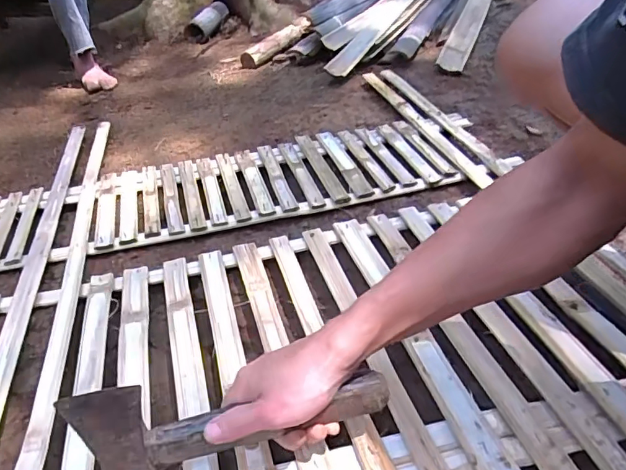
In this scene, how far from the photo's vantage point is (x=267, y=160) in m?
0.883

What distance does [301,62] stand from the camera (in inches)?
53.30

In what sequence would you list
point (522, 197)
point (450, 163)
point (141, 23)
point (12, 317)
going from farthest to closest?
1. point (141, 23)
2. point (450, 163)
3. point (12, 317)
4. point (522, 197)

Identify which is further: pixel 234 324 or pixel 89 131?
pixel 89 131

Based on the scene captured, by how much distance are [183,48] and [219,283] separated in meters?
1.255

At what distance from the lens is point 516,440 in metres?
0.486

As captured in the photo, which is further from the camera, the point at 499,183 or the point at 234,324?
the point at 234,324

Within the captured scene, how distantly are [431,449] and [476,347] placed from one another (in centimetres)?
13.6

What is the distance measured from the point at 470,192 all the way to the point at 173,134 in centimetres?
60.8

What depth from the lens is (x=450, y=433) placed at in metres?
0.491

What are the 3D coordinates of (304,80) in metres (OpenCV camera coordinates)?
(-0.026, -0.400, 1.222)

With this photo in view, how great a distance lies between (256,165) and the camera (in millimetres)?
882

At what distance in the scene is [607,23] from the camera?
1.040ft

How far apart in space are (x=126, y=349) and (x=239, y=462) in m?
0.200

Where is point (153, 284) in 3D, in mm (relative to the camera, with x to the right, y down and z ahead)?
(-227, 70, 659)

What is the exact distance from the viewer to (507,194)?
0.407 meters

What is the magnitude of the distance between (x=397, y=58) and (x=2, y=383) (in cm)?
112.8

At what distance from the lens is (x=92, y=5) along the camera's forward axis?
219.1cm

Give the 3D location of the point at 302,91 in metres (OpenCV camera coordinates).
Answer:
(-0.029, -0.355, 1.167)

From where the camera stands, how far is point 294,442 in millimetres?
432

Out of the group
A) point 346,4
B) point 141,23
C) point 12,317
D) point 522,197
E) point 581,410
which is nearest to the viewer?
point 522,197

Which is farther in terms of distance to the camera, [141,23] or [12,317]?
[141,23]

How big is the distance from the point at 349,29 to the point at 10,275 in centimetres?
102.8
